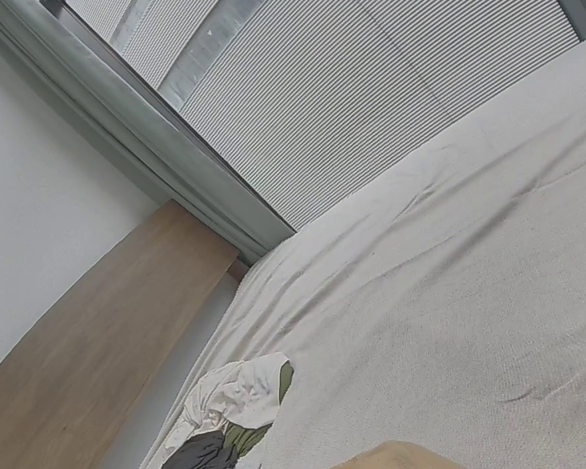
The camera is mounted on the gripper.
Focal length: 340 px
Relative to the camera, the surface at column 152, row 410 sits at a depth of 100.0 cm.
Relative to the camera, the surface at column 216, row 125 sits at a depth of 144.7 cm.
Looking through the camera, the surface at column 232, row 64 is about 130.0 cm away.
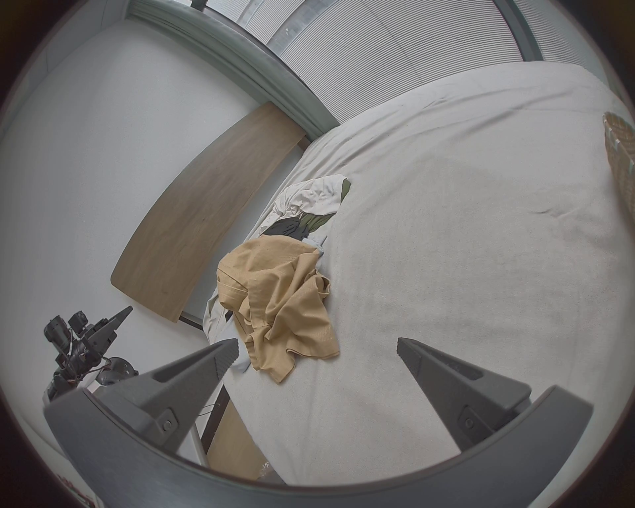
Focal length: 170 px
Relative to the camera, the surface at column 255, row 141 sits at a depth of 92.7 cm.
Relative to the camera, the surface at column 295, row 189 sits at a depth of 53.9 cm.
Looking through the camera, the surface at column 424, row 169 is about 27.8 cm away.
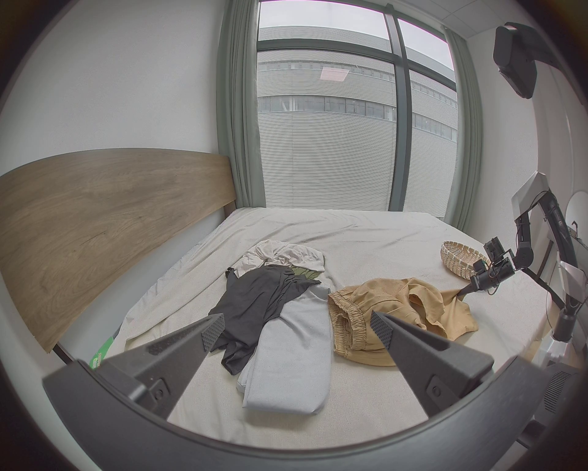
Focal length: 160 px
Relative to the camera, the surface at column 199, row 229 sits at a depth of 87.5 cm.
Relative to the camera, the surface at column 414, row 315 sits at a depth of 26.1 cm.
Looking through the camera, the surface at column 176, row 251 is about 65.1 cm away.
